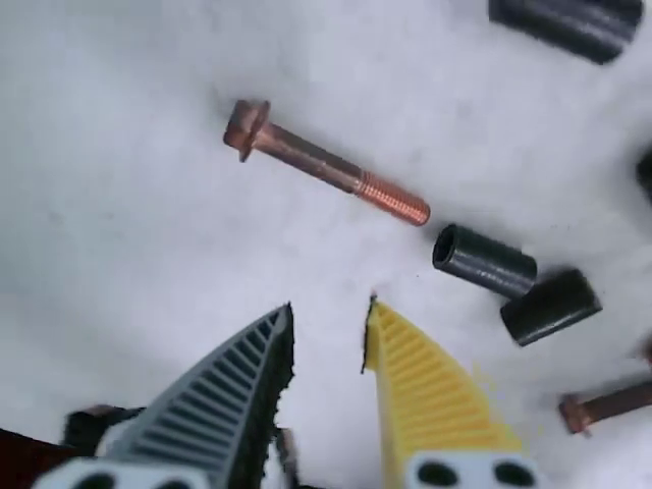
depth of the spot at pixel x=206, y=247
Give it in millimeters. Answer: 195 mm
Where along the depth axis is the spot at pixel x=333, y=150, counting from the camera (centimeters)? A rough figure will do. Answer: 17 cm
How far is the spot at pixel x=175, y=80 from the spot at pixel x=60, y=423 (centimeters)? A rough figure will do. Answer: 22 cm
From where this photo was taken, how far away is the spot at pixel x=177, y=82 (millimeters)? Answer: 156 mm
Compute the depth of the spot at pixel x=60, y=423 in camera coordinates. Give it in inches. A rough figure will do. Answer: 11 in
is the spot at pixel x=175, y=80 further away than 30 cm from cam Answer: no
